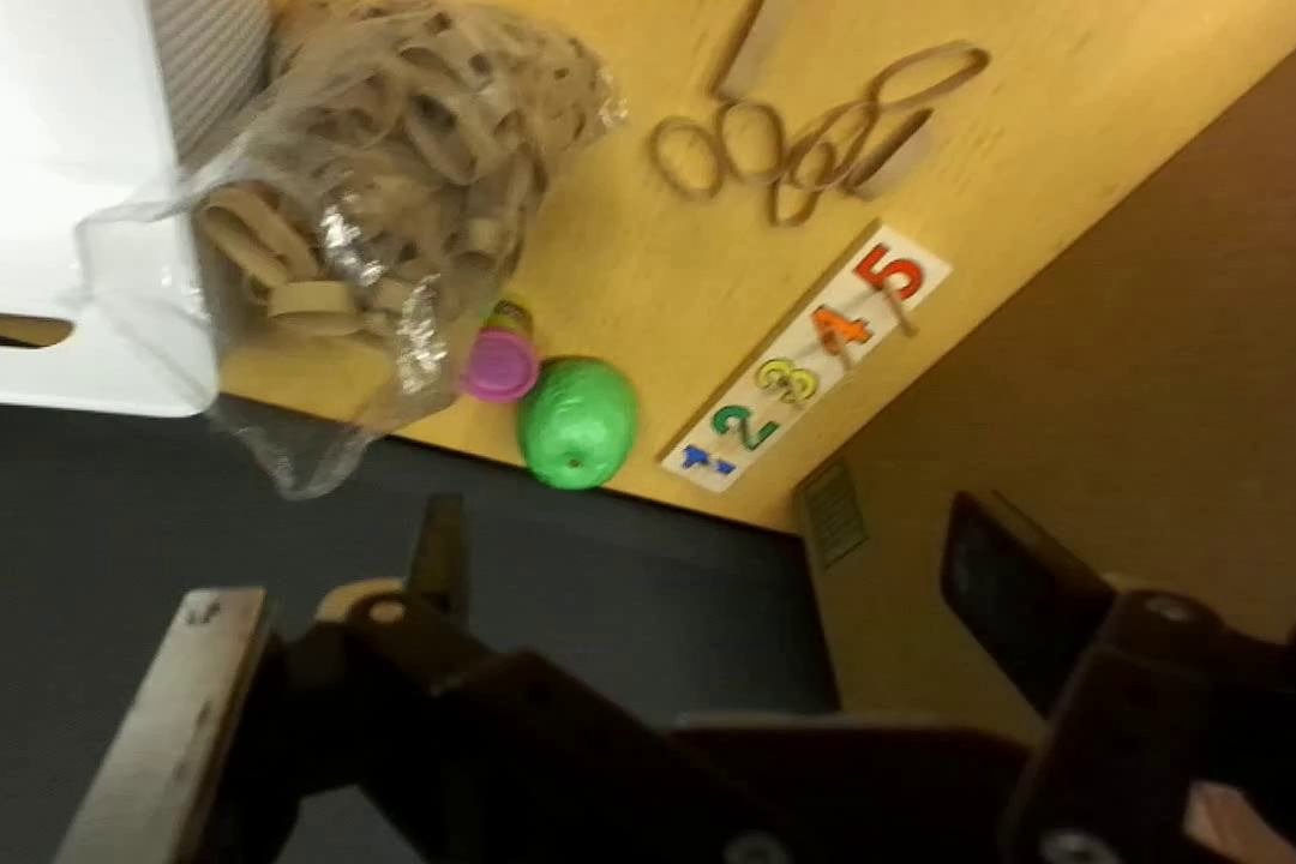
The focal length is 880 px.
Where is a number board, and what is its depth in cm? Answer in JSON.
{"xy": [809, 360], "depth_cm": 54.0}
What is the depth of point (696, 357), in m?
0.558
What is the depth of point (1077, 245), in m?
0.484
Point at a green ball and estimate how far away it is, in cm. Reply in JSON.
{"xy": [576, 424], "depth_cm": 52.1}
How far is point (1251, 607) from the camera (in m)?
0.332
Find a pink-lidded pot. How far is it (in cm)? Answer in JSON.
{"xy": [499, 365], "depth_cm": 51.1}
